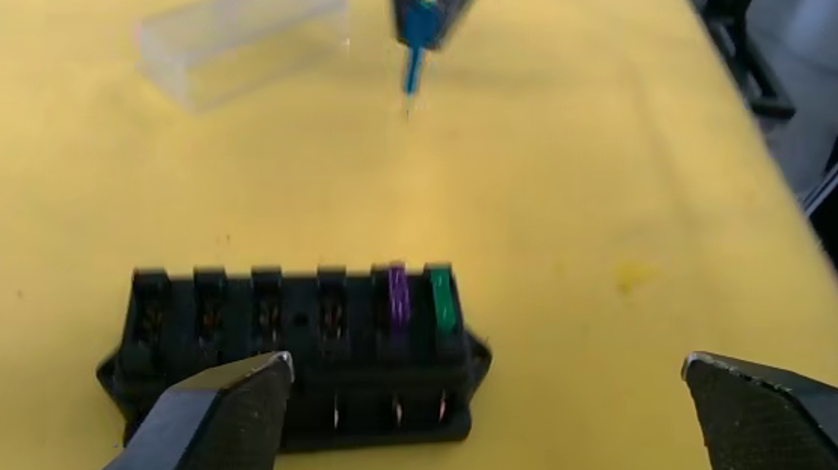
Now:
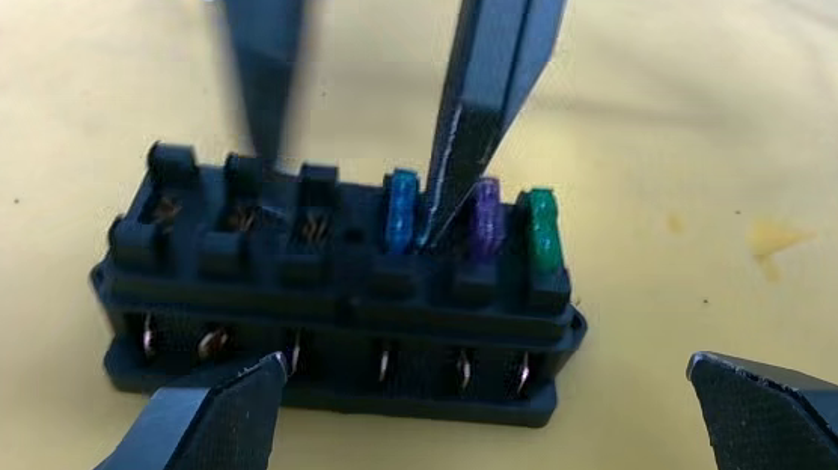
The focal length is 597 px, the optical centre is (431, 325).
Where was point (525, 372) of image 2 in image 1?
[443, 406]
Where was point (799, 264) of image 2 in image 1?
[651, 293]
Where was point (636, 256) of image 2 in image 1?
[527, 299]
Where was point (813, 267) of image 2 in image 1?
[661, 294]
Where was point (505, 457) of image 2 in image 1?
[439, 466]
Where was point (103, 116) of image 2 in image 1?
[74, 217]
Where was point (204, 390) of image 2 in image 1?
on the gripper
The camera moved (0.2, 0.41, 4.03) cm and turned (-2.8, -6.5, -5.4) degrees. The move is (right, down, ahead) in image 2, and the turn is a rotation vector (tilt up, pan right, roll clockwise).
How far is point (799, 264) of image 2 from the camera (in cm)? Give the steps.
In image 1: (651, 293)
Lens distortion: small
With the camera's turn undone = (651, 293) rotated by (2.8, 6.5, 5.4) degrees = (736, 287)
Shift in x = 736 - 799 = -63 px
Pixels from centre = 736 - 431 = 305 px
Depth = (focal length · move right - pixels from centre · move ahead) / shift = (597 · 0.2 - 305 · 4.03) / (-63) = (119.4 - 1229.15) / (-63) = -1109.75 / (-63) = 17.6 cm
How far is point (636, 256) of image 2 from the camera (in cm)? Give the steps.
In image 1: (527, 299)
Lens distortion: small
With the camera's turn undone = (527, 299) rotated by (2.8, 6.5, 5.4) degrees = (602, 281)
Shift in x = 602 - 636 = -34 px
Pixels from centre = 602 - 431 = 171 px
Depth = (focal length · move right - pixels from centre · move ahead) / shift = (597 · 0.2 - 171 · 4.03) / (-34) = (119.4 - 689.13) / (-34) = -569.73 / (-34) = 16.8 cm
